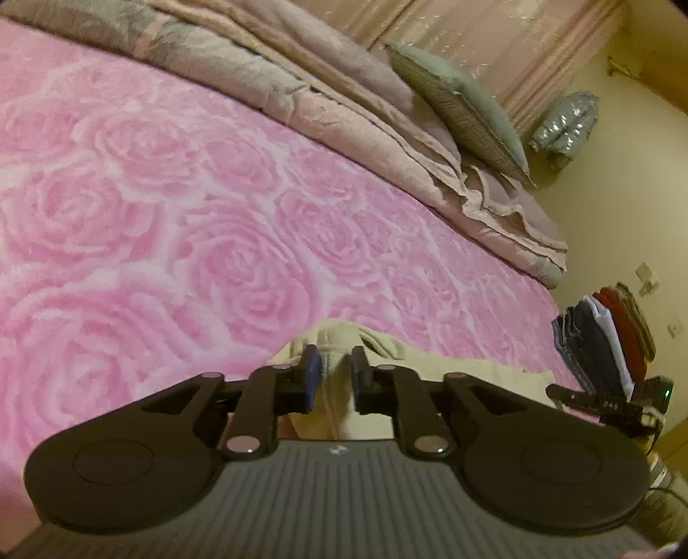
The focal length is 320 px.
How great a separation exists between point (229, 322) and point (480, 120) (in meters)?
0.654

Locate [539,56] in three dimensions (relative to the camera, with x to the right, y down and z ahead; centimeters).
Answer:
(125.8, -137.2, 137.8)

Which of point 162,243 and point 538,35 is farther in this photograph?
point 538,35

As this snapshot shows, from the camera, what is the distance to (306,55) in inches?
17.23

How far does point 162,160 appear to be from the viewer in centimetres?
24.4

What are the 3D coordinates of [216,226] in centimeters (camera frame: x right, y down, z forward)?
(-9.8, -3.6, 23.7)

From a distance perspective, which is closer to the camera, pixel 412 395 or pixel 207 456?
pixel 207 456

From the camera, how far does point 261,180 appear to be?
329 millimetres

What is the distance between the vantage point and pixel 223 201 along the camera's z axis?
0.866 ft

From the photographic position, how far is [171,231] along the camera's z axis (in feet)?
0.664

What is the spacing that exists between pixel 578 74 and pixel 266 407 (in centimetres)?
268.4

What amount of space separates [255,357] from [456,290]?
364 millimetres

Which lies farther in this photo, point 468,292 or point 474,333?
point 468,292

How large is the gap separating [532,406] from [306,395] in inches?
2.54

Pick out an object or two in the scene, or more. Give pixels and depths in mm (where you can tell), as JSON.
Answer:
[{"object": "pale yellow garment", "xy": [413, 366]}, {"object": "folded beige-pink duvet", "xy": [353, 129], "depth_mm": 512}, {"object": "pink rose-patterned bed cover", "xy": [181, 241], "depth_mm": 203}, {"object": "grey-green pillow", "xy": [465, 112], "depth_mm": 572}]

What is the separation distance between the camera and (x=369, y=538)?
0.118ft

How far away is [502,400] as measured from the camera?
0.244 ft

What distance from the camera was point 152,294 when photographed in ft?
0.533
